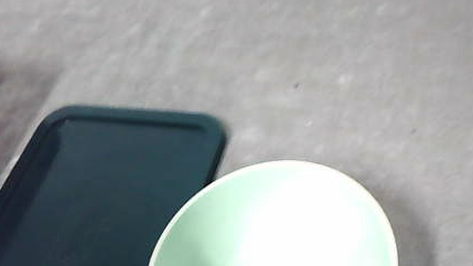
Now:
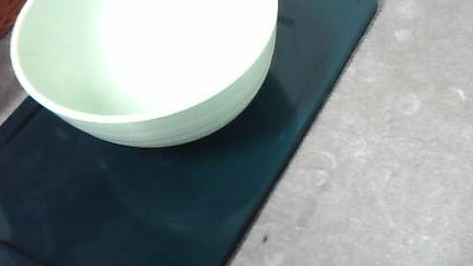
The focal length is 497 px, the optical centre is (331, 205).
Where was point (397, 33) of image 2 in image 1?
[245, 158]
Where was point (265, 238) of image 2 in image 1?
out of view
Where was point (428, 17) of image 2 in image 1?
[269, 137]
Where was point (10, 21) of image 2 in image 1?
out of view
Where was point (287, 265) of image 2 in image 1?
out of view
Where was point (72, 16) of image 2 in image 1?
out of view
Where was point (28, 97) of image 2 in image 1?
out of view
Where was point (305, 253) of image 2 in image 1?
out of view
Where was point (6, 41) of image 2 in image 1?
out of view
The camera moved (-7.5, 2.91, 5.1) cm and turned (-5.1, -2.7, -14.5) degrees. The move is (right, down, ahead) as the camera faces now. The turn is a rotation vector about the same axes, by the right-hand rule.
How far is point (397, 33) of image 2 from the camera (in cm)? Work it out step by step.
In image 1: (245, 158)
Lens distortion: small
Corrected for the turn = (245, 158) rotated by (5.1, 2.7, 14.5) degrees = (288, 96)
Shift in x = 288 - 397 = -109 px
Pixels from centre = 288 - 331 = -43 px
Depth = (focal length * move right - pixels from centre * move ahead) / shift = (497 * (-7.5) - (-43) * 5.1) / (-109) = (-3727.5 - (-219.3)) / (-109) = -3508.2 / (-109) = 32.2 cm
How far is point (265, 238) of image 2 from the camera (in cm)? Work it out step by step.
In image 1: out of view, so can't triangulate
Depth by eye ≈ 26.0 cm
